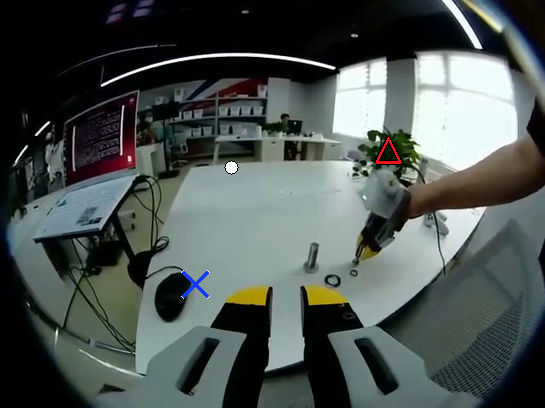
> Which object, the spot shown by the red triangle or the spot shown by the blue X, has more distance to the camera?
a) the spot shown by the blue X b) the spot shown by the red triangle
b)
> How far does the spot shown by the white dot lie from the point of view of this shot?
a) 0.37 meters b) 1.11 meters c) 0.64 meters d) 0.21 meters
b)
